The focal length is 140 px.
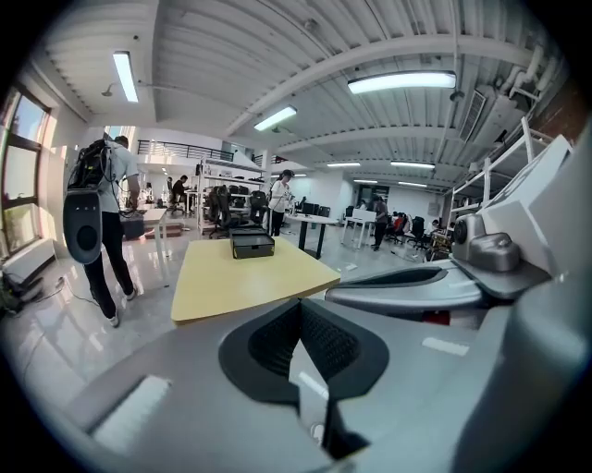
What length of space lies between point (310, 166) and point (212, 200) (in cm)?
660.5

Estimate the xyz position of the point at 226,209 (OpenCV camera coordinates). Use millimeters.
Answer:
(-2327, -762, 4080)

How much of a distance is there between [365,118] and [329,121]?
1296 mm

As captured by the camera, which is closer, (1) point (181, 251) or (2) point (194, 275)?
(2) point (194, 275)

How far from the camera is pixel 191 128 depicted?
4095mm

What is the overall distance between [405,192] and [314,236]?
8.06 meters

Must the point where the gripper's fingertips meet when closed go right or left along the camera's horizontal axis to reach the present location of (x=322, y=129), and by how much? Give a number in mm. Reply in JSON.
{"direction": "right", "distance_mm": 912}

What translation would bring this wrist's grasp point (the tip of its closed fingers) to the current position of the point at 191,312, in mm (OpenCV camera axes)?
(-471, 286, 348)

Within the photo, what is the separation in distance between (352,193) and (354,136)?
5.28m

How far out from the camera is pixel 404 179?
27.341 feet

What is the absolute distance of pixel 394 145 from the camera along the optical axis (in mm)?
4939

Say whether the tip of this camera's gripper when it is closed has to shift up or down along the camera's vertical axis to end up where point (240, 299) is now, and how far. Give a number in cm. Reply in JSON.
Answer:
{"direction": "down", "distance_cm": 27.0}

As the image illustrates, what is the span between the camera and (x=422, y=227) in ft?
23.14

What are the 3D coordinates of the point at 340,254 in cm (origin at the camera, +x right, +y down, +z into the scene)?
(148.9, 77.5, 495.0)

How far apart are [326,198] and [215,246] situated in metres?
8.69

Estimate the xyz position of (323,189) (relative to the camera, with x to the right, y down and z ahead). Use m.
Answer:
(1.568, -2.938, 9.112)

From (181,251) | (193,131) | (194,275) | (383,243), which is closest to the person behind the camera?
(194,275)

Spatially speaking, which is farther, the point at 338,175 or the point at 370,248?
the point at 338,175

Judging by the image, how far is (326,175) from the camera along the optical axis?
8897 millimetres

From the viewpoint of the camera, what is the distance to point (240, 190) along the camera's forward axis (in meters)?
6.07

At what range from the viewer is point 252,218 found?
5948 millimetres

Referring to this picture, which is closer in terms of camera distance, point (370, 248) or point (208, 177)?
point (208, 177)

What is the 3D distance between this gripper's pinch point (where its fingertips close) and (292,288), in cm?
70.5

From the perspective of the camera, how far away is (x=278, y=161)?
9.55m

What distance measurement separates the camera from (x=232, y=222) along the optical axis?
434.0cm

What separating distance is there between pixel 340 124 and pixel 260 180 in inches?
174.23

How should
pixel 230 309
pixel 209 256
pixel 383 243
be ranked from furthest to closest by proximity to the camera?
pixel 383 243
pixel 209 256
pixel 230 309
